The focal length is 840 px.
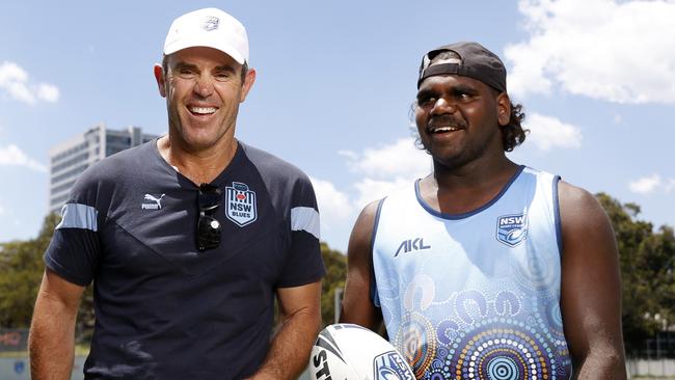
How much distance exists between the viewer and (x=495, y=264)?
354cm

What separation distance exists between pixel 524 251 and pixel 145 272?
5.17ft

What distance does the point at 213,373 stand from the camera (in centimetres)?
338

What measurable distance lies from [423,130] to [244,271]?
1057mm

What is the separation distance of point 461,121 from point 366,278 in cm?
85

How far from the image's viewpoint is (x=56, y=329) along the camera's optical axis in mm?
3488

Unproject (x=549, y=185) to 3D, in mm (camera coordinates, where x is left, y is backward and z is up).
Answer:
(-921, -3631, 20)

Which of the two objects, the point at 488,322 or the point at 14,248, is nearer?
the point at 488,322

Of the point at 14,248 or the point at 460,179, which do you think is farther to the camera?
the point at 14,248

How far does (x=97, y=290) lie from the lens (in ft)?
11.7

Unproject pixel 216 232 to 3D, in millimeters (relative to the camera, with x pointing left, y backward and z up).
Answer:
(500, -3461, -174)

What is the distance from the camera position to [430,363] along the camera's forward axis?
3.56 m

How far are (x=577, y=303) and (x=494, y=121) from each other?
0.91m

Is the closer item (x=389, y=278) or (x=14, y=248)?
(x=389, y=278)

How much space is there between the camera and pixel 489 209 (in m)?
3.67

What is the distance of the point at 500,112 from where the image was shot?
3.90 m

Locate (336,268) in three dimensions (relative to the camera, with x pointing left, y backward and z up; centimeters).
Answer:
(4, -6856, -642)

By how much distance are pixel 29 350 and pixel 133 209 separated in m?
0.75

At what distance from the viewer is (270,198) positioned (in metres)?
3.66

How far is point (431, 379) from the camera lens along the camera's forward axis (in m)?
3.54

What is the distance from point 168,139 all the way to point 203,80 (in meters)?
0.38
